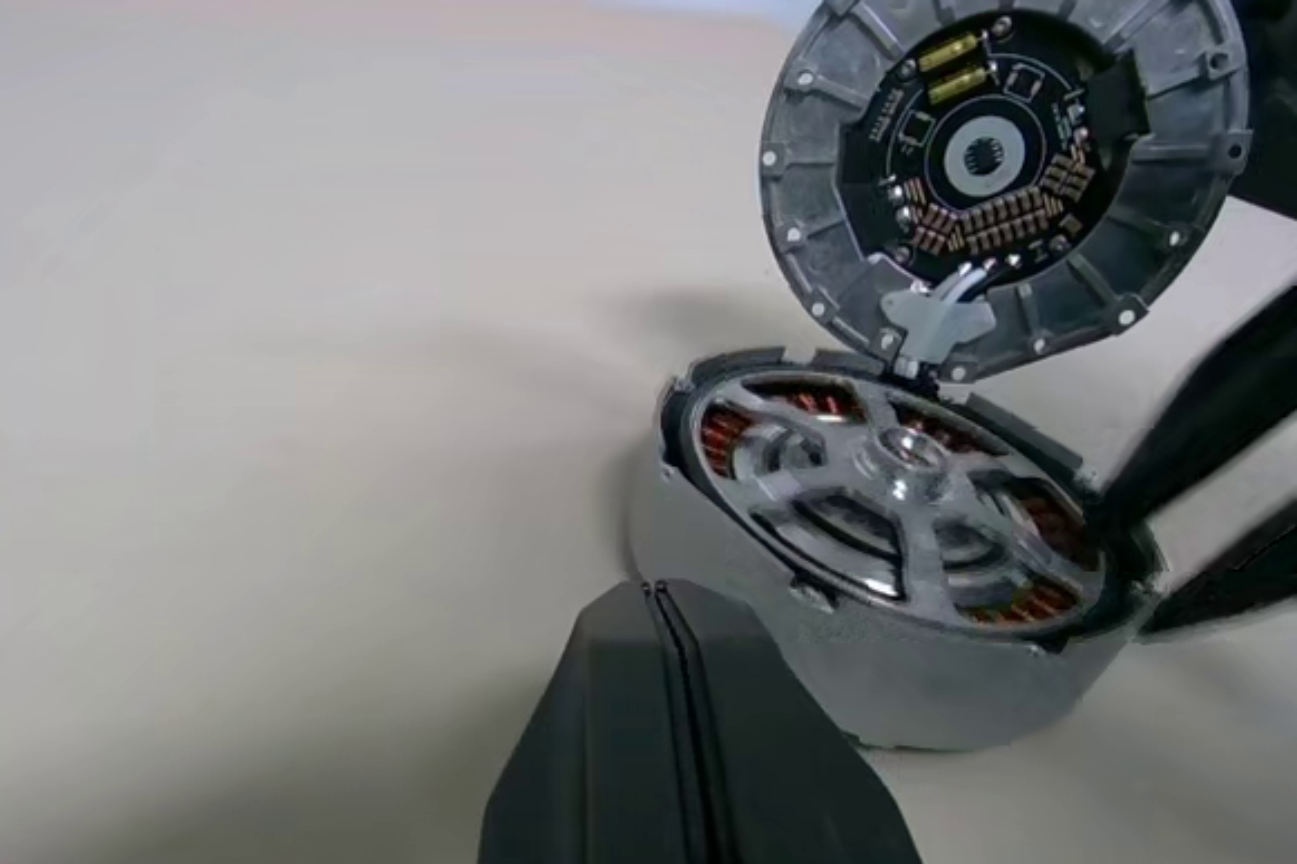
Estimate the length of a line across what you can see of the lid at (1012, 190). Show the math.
Real size ≈ 8.2 cm
Edges: (762, 190), (1226, 190)
Size in the image = 1226 − 762 = 464 px
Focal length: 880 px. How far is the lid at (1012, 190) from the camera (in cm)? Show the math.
Distance = focal length × real size ÷ size in the image = 880 × 8.2 ÷ 464 = 15.6 cm
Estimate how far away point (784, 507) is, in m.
0.151
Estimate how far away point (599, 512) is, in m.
0.186
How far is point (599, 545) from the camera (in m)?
0.178
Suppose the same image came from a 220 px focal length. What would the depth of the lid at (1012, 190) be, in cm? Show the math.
Distance = focal length × real size ÷ size in the image = 220 × 8.2 ÷ 464 = 3.9 cm
